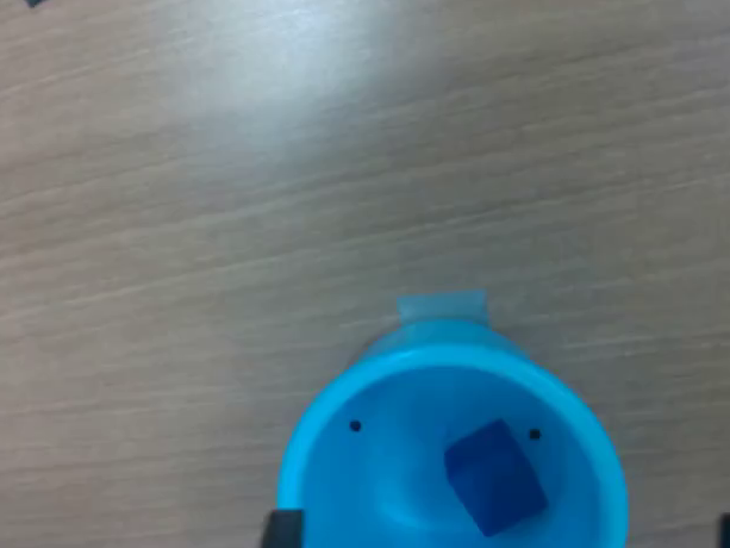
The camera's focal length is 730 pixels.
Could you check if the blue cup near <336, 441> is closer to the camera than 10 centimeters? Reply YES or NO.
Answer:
NO
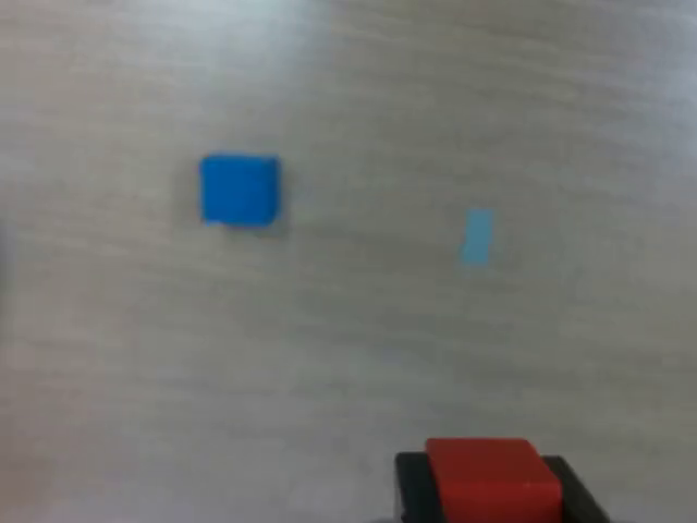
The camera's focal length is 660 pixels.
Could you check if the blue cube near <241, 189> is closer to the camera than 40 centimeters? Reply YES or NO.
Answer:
YES
